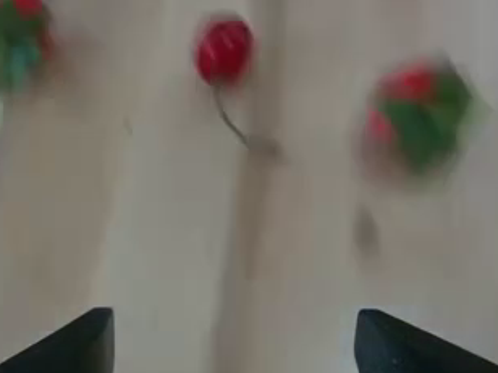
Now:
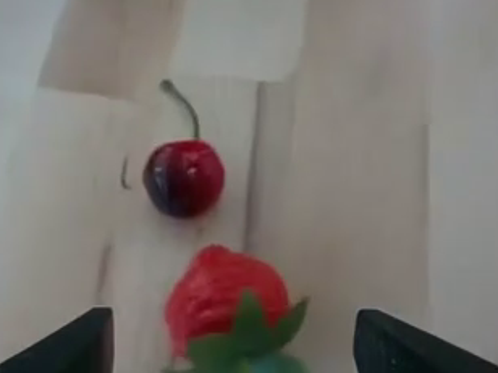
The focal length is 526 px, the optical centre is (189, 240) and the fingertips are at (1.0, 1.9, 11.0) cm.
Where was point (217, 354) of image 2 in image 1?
out of view
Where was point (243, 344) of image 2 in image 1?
[5, 28]
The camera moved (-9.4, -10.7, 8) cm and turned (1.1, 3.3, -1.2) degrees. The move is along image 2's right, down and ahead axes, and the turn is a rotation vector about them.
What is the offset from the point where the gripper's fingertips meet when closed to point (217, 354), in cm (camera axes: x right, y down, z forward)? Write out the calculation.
In image 1: out of view, so can't triangulate
Depth by eye ≈ 12.2 cm
Right of the camera = (x - centre x) · depth / focal length = (217 - 189) · 12.2 / 526 = 0.6 cm
Down from the camera = (y - centre y) · depth / focal length = (354 - 240) · 12.2 / 526 = 2.6 cm
From the fingertips = (right, down, depth) - fingertips = (0.6, 2.6, 12.2) - (1.0, 1.9, 11.0) = (-0.4, 0.7, 1.2) cm
Between the fingers? maybe
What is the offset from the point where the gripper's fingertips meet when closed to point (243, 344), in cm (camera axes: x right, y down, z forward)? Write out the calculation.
In image 1: (5, 28)
Lens distortion: small
With the camera's turn undone = (5, 28) rotated by (-1.1, -3.3, 1.2) degrees = (-24, 31)
Disparity in y = 31 - 344 = -313 px
Pixels from centre = 31 - 240 = -209 px
Depth = (focal length · move down - pixels from centre · move ahead) / disparity = (526 · (-10.7) - (-209) · 8) / (-313) = (-5628.2 - (-1672)) / (-313) = -3956.2 / (-313) = 12.6 cm
Right of the camera = (x - centre x) · depth / focal length = (243 - 189) · 12.6 / 526 = 1.3 cm
Down from the camera = (y - centre y) · depth / focal length = (344 - 240) · 12.6 / 526 = 2.5 cm
From the fingertips = (right, down, depth) - fingertips = (1.3, 2.5, 12.6) - (1.0, 1.9, 11.0) = (0.3, 0.6, 1.6) cm
Between the fingers? maybe
